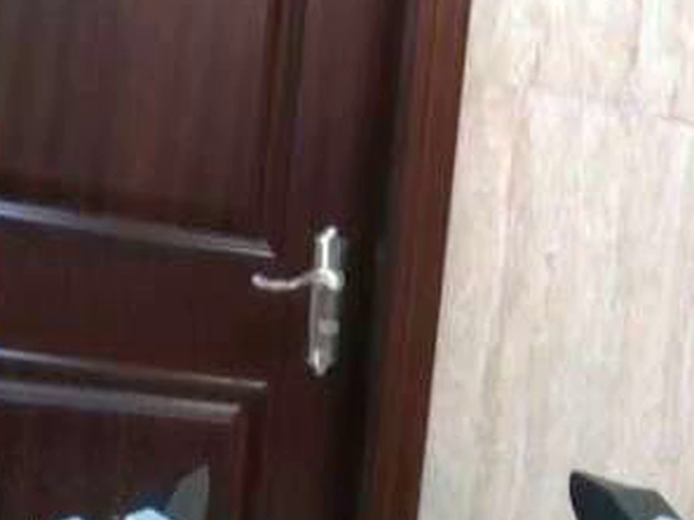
[request] depth from camera for the point at x=692, y=8
[centimetres] Roughly is fine.
[reply] 100
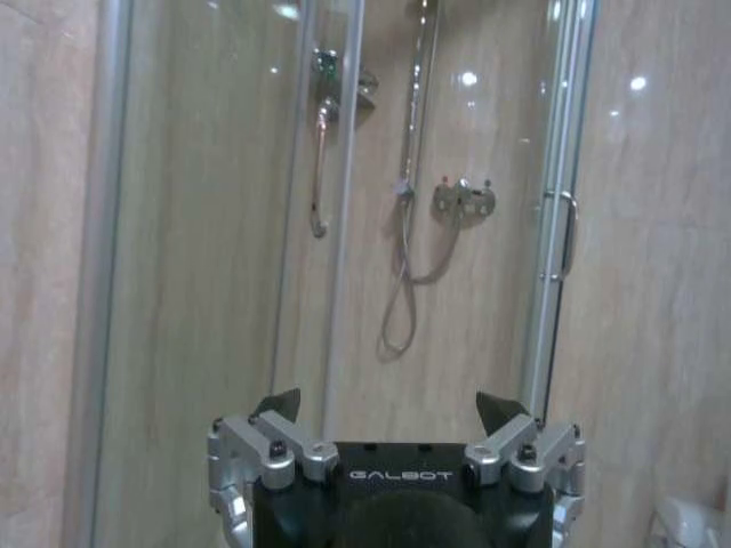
[request] depth from camera for the point at x=238, y=103
[centimetres] Roughly is fine.
[reply] 92
